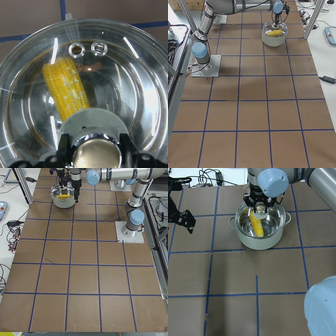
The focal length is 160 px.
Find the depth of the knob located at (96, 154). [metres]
0.125 metres.
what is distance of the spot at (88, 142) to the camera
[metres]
0.127 metres, roughly.
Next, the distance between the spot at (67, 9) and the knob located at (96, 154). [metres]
Best guess: 0.260 metres.
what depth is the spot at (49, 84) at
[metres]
The depth is 0.227 metres.
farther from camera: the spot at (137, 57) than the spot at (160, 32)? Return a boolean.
false
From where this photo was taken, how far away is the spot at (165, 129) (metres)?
Its depth is about 0.211 metres.
